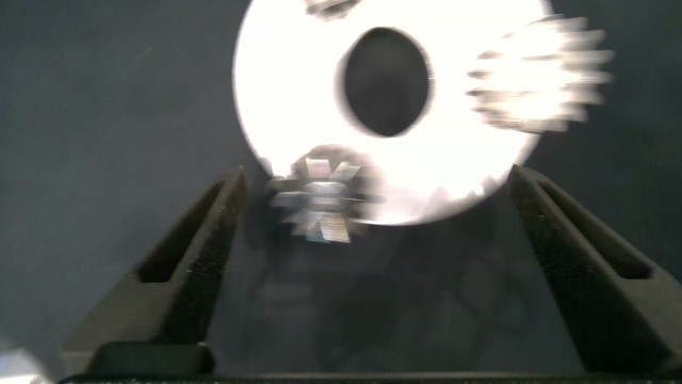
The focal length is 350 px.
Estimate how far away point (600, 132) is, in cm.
16.1
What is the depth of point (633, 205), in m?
0.168
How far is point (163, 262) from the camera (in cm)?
8.3
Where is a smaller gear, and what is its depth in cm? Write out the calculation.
Position in the image: (321, 197)
Edges: (319, 146), (319, 241)
Apparent size = 241 - 146 = 95 px
Actual size ≈ 4.6 cm
Depth = focal length * actual size / apparent size = 350 * 4.6 / 95 = 16.9 cm
